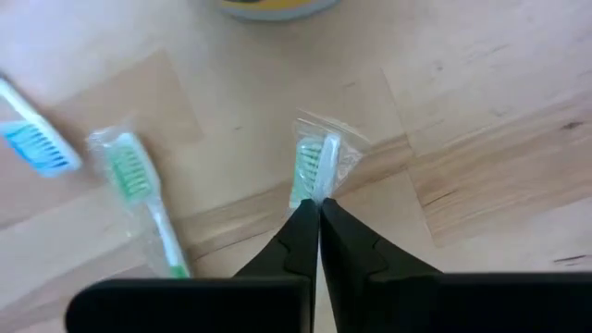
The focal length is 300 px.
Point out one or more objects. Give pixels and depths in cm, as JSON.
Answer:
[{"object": "wrapped white-green toothbrush", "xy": [313, 166], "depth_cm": 13.6}, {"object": "blue toothbrush", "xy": [30, 139], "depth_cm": 13.2}]

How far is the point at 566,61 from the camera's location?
0.123 meters

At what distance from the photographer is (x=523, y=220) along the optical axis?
13.6 centimetres

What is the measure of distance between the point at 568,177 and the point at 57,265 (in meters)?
0.255

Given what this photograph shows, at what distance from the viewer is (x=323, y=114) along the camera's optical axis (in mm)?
135

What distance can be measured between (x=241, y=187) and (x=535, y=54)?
0.456ft

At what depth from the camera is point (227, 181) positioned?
14.5cm

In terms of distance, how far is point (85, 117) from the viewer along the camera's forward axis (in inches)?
5.72

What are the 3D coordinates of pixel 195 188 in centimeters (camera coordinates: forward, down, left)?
(14.7, 1.1, 4.8)

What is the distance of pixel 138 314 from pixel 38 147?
139 millimetres

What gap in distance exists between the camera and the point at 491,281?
0.114 feet

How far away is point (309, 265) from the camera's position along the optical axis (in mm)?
62

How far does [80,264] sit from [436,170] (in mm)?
188

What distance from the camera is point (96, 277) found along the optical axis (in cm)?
16.2

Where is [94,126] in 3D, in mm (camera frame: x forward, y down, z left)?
(146, -19, 97)
